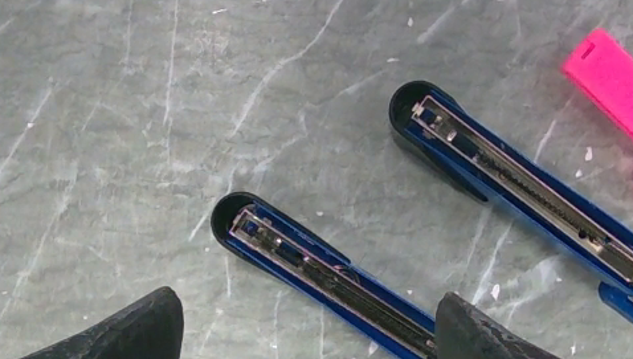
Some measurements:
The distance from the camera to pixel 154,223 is 29 centimetres.
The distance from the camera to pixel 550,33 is 29 centimetres.
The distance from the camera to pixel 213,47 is 29 centimetres.
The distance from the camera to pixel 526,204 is 26 centimetres.
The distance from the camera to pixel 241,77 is 29 centimetres.
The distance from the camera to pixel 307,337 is 28 centimetres.
